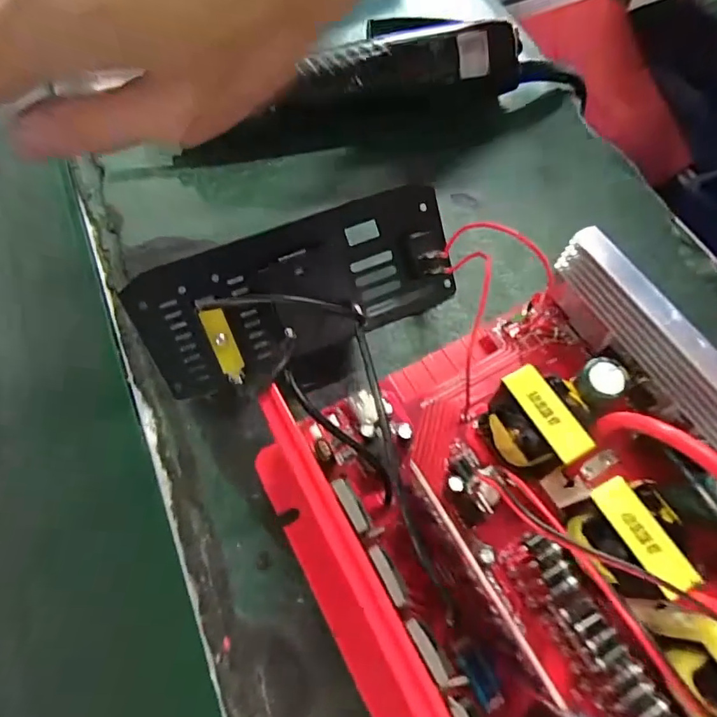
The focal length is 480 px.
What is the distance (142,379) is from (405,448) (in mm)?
123

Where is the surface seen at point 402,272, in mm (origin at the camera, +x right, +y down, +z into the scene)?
(21, -40, 223)

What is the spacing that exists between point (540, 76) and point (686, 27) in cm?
91.5

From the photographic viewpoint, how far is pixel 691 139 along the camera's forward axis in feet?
3.319

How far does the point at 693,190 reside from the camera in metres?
0.811

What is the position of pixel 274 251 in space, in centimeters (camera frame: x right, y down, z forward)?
(-3.6, -4.6, 20.7)

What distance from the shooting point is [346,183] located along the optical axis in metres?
0.286

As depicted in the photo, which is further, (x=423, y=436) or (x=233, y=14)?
(x=423, y=436)

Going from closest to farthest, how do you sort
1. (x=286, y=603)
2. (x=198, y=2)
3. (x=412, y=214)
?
(x=198, y=2) → (x=286, y=603) → (x=412, y=214)

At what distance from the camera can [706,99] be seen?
3.151 ft

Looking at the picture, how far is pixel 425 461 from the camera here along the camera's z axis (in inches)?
7.21

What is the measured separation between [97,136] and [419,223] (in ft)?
0.428

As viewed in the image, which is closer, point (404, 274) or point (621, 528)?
point (621, 528)

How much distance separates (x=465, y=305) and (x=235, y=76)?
0.138 meters

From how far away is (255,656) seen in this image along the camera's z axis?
0.168m

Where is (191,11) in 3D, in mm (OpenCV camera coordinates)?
(-50, -104, 143)

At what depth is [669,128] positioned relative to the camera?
1.007 metres

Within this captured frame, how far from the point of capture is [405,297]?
22.5 centimetres

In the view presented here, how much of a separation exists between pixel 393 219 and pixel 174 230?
0.114 m

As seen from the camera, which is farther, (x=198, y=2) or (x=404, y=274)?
(x=404, y=274)

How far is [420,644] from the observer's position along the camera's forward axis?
0.136 m

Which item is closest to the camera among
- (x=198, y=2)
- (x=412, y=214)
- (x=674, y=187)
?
(x=198, y=2)

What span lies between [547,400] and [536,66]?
8.59 inches
